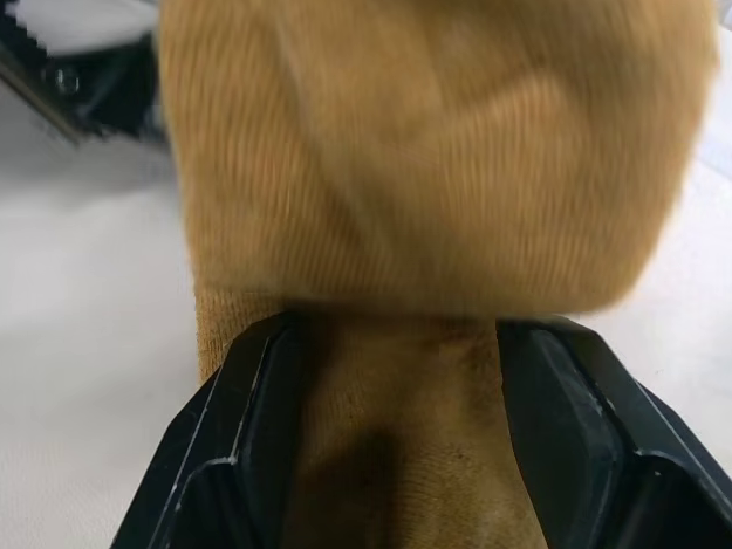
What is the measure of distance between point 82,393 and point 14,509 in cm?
2.3

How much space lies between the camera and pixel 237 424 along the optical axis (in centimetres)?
6.3

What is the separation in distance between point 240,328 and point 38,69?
6.6 cm

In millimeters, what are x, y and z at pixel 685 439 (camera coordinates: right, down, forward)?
(42, 22, 60)

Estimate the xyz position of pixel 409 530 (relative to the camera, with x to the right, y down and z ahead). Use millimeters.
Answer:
(8, 48, 85)

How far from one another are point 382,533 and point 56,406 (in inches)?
2.79

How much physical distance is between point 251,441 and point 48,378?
0.206ft

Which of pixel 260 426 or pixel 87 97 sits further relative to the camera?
pixel 87 97

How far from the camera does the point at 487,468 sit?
0.302 feet

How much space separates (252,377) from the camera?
0.070 meters

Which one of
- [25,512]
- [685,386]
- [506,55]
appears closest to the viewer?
[506,55]

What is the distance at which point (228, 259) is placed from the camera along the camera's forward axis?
7.3cm

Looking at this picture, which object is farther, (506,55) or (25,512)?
(25,512)

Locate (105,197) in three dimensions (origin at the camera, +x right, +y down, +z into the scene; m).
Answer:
(-0.074, -0.022, 0.128)

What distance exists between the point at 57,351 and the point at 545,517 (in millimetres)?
103

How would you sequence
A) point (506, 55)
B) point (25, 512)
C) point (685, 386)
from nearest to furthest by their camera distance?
point (506, 55) < point (25, 512) < point (685, 386)

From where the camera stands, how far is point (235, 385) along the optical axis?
0.069 metres

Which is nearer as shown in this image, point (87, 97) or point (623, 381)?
point (623, 381)

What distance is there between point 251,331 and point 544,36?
6.4 centimetres

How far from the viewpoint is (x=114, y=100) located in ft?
0.321

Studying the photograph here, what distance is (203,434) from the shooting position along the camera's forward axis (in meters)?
0.062

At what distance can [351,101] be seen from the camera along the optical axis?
0.189 feet

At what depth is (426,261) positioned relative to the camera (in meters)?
0.065
